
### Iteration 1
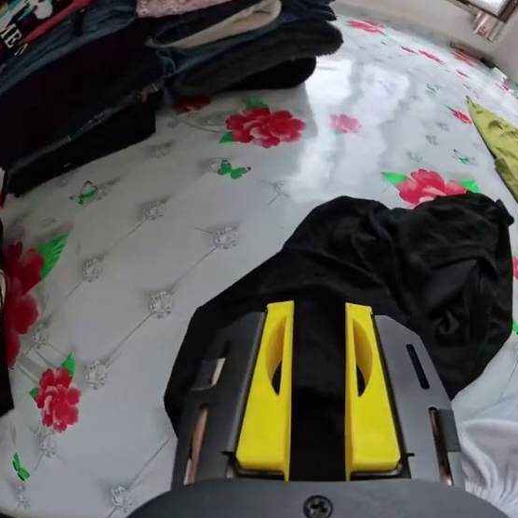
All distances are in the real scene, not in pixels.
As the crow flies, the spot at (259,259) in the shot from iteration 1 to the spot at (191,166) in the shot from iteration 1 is 181 mm.

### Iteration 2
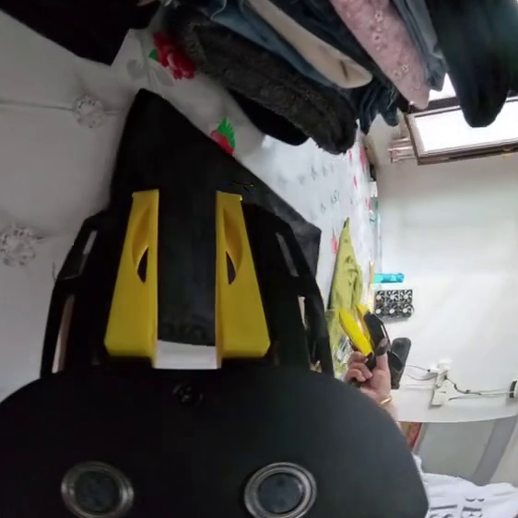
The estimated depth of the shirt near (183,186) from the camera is 244 mm.
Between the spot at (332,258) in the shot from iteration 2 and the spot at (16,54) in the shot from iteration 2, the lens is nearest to the spot at (16,54) in the shot from iteration 2.
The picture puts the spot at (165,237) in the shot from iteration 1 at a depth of 310 mm.
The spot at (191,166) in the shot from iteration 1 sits 369 mm from the camera.
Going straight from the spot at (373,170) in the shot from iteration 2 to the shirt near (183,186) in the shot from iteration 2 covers 2069 mm.
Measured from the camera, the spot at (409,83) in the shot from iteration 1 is 590 mm away.
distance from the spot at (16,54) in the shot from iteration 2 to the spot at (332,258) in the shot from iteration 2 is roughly 786 mm
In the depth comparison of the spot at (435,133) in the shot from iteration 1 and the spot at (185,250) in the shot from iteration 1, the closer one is the spot at (185,250) in the shot from iteration 1.
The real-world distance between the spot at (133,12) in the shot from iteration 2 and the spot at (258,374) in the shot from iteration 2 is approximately 266 mm.
